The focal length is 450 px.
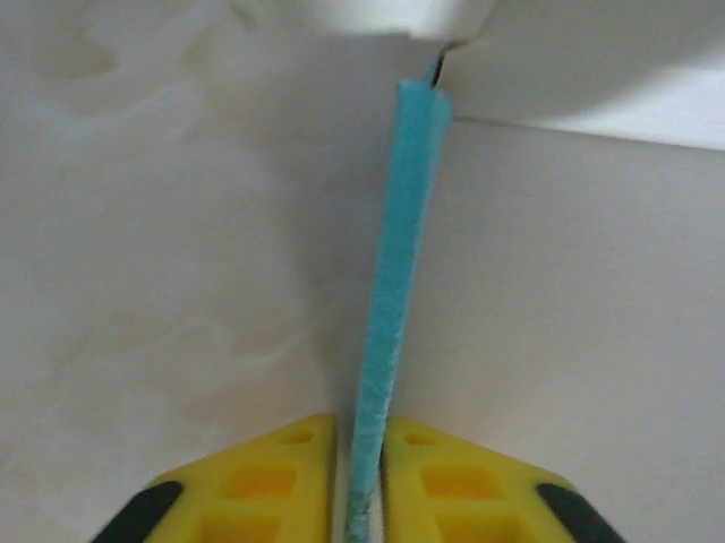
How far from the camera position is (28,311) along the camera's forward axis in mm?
90

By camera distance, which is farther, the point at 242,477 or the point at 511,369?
the point at 511,369

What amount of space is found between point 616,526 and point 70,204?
0.138 metres

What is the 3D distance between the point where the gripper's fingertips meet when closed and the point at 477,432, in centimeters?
2.6

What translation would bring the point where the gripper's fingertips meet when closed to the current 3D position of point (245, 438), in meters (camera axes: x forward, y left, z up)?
(0.003, 0.025, -0.001)

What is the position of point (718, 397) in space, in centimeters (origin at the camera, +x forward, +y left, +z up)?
(9.5, -7.9, -2.6)

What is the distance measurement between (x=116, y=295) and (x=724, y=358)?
127mm

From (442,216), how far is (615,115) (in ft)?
0.120

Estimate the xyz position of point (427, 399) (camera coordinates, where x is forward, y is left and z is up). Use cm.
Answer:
(9.5, -1.5, -2.7)

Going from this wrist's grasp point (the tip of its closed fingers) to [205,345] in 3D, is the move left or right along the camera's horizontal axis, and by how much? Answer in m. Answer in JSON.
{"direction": "left", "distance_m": 0.032}

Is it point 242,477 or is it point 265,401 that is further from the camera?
point 265,401

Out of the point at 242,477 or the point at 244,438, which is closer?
the point at 242,477

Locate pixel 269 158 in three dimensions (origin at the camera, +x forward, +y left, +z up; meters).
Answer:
(0.083, 0.016, 0.022)

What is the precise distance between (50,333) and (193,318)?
0.099ft

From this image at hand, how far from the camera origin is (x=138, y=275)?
8.8 centimetres

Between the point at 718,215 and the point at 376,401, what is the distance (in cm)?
7.6

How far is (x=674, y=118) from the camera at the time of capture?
0.081 m

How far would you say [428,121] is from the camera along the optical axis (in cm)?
6.0

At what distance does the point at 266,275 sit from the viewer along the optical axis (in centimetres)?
8.8

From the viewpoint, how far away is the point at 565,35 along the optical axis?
0.078 m

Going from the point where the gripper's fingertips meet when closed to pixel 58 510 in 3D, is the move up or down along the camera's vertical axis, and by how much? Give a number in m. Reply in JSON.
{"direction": "down", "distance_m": 0.020}

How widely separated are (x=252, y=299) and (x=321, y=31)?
0.051m

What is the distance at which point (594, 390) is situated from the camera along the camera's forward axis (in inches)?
3.73

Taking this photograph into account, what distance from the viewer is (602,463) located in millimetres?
99

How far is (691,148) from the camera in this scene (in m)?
0.083
